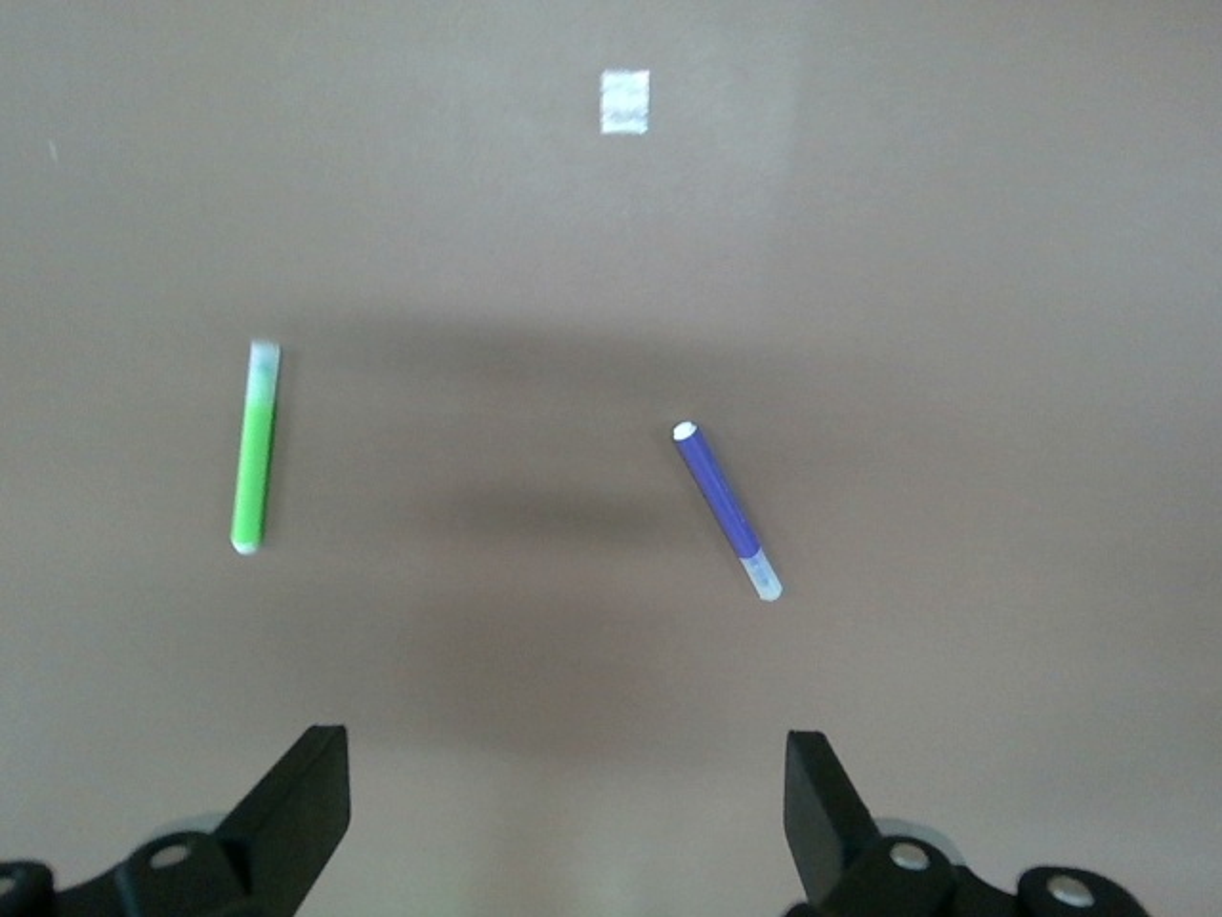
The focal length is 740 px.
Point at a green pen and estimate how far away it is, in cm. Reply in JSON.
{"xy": [264, 354], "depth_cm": 43.0}
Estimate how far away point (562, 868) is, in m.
0.560
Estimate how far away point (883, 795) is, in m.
0.544
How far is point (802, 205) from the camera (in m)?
0.412
